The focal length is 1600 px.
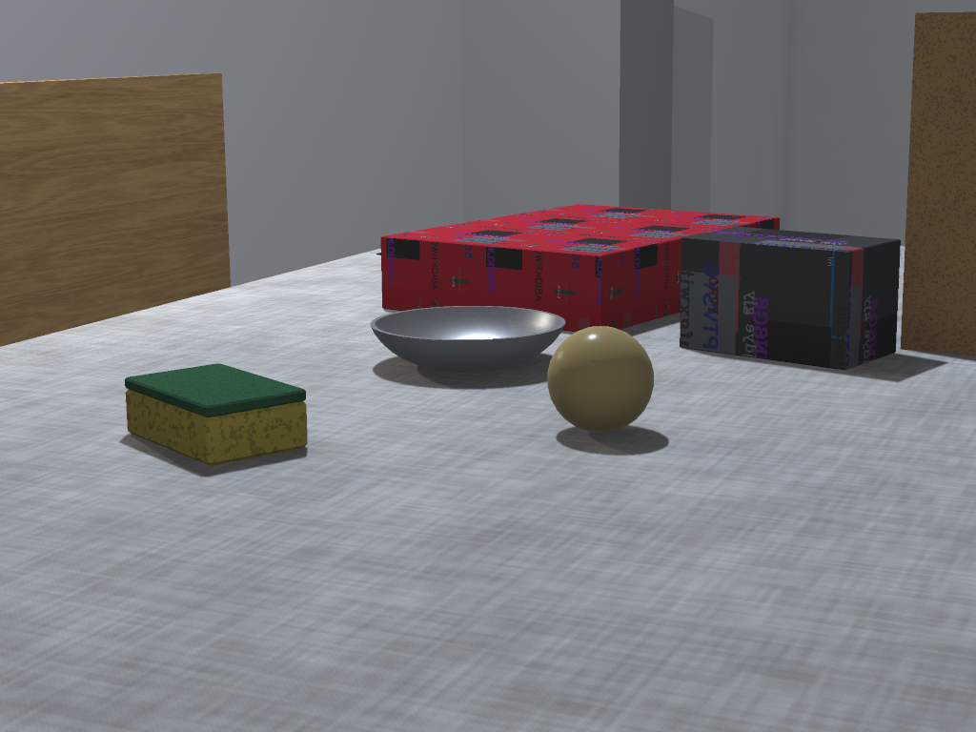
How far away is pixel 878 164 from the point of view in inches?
206.15

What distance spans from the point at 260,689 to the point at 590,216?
0.877 meters

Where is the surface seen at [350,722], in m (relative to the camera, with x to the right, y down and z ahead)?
(-0.043, 0.111, 0.499)

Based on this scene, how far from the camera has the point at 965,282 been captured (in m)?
1.045

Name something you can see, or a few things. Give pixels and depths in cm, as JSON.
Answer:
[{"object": "bowl", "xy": [468, 328], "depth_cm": 108.5}, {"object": "box", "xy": [553, 262], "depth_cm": 114.6}]

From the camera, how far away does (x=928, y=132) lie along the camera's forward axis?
1.039m

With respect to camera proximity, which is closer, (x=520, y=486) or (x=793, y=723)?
(x=793, y=723)

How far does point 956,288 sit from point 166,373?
0.516 m

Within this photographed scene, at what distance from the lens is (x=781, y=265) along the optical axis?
1.025 meters

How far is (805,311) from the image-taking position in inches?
40.11

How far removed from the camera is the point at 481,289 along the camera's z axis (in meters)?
1.188

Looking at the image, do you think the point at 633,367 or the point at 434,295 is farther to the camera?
the point at 434,295

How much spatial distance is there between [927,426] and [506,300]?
0.392 m

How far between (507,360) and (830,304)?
206mm

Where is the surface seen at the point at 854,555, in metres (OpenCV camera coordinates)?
(0.149, 0.077, 0.654)

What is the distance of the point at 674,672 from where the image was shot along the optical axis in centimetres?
53.6

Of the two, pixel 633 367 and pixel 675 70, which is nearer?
pixel 633 367

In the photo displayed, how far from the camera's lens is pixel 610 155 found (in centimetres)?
390.1
